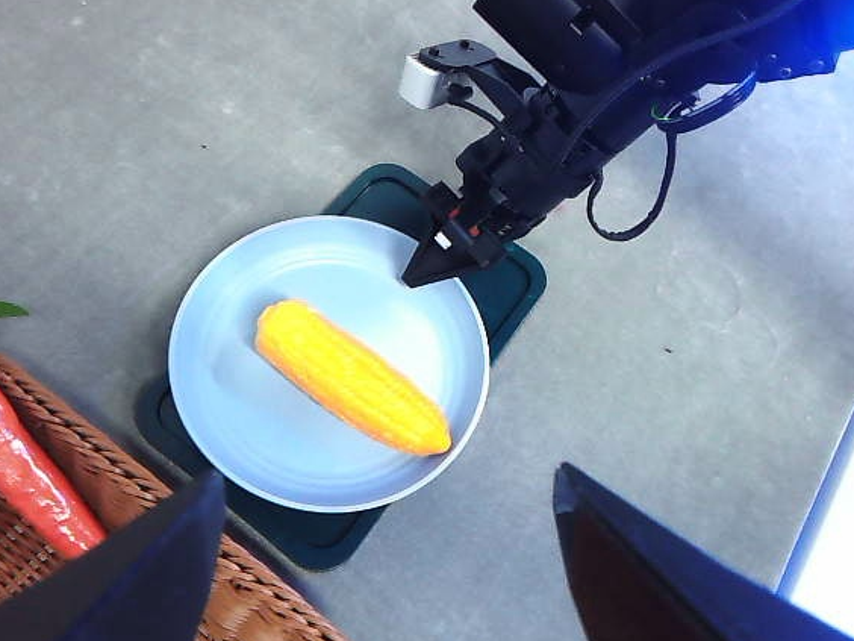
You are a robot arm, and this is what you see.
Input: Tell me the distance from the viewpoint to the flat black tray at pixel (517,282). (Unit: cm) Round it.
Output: 50 cm
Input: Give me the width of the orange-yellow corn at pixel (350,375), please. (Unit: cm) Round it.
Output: 5 cm
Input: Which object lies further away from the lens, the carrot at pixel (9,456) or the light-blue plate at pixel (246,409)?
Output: The light-blue plate
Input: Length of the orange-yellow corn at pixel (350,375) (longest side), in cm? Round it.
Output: 14 cm
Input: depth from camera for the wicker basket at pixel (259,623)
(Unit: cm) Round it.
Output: 36 cm
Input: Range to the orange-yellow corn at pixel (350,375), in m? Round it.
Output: 0.41 m
